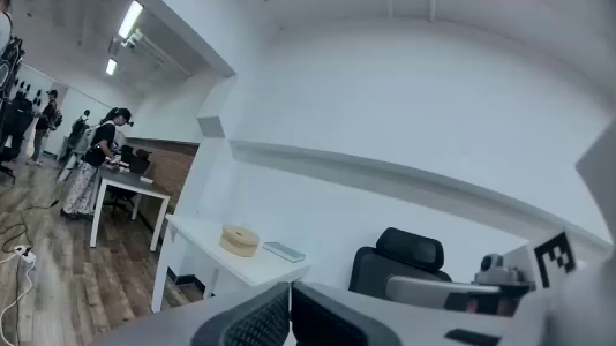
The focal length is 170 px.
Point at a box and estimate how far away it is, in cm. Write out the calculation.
Location: (241, 239)
Opposite edges: (221, 235), (257, 247)
Size in pixels = √((257 − 221)² + (247 − 235)²) = 38 px
Actual size ≈ 19.0 cm
Distance from the camera = focal length × actual size ÷ size in pixels = 170 × 19.0 ÷ 38 = 85.0 cm
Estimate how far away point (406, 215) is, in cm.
88.5
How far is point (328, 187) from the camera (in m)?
1.151
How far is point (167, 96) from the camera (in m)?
3.103
